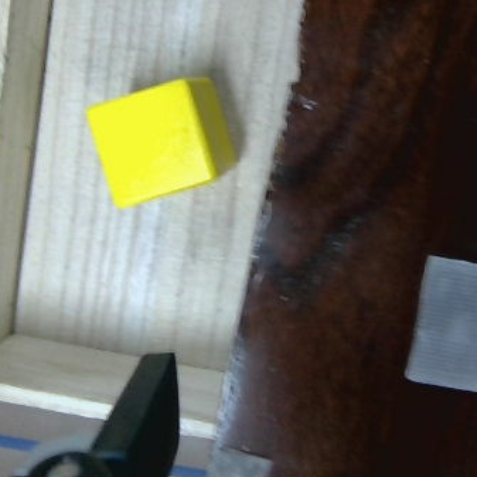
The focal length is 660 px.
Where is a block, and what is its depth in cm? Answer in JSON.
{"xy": [160, 136], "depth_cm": 27.8}
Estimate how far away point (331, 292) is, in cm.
26.0
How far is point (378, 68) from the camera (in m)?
0.24
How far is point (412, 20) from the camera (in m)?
0.24
